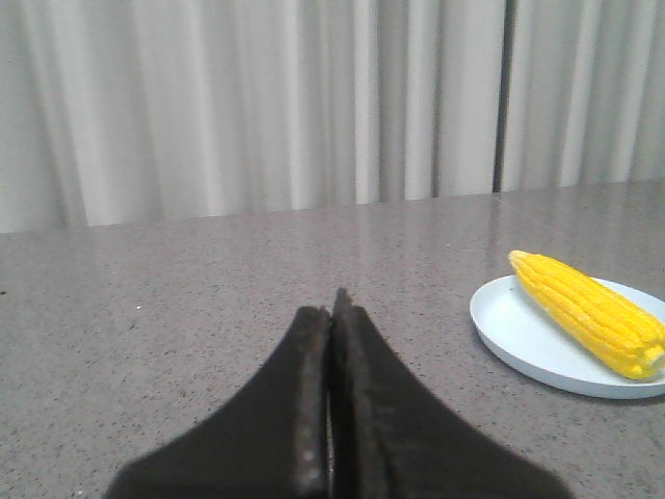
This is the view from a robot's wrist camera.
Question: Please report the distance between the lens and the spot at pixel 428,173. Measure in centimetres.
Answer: Seen from the camera, the spot at pixel 428,173 lies at a depth of 87 centimetres.

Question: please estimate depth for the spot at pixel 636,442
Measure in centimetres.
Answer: From the lens, the spot at pixel 636,442 is about 34 centimetres away.

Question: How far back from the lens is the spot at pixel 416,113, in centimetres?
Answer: Looking through the camera, the spot at pixel 416,113 is about 82 centimetres away.

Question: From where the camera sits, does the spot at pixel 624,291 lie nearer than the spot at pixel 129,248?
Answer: Yep

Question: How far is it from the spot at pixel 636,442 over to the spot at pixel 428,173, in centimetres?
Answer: From the spot at pixel 636,442 to the spot at pixel 428,173 it is 58 centimetres.

